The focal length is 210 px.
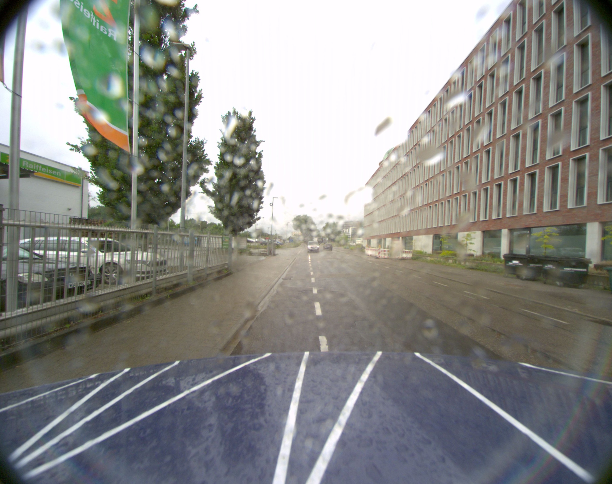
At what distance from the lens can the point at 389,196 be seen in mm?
46627

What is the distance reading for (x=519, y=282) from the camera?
458 inches

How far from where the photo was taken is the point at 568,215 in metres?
12.8

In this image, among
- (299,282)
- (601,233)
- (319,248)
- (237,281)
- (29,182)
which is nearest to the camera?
(237,281)

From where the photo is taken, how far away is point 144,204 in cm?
829

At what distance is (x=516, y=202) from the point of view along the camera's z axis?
54.2 ft

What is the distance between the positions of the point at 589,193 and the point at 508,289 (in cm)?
829

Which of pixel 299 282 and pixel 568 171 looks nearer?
pixel 299 282

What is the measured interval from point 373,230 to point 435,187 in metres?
31.9

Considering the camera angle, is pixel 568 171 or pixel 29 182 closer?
pixel 568 171

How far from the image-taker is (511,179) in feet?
55.0

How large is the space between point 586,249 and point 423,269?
26.4 feet

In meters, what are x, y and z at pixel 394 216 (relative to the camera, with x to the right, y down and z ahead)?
(17.39, -5.57, 42.77)

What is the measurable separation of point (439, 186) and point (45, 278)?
3276 cm

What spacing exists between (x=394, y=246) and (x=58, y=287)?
1797 inches

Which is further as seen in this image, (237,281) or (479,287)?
(479,287)

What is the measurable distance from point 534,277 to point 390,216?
117 feet

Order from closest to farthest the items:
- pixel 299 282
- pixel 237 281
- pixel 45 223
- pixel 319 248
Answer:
pixel 237 281
pixel 299 282
pixel 45 223
pixel 319 248

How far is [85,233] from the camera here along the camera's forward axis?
335 cm

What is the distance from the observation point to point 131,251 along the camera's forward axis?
438cm

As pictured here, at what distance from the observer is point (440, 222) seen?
26.4 meters

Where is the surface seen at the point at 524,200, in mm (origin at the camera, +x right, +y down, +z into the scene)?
(15783, -3178, 15567)

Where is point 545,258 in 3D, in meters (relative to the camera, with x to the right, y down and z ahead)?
(13.63, 0.81, 12.29)
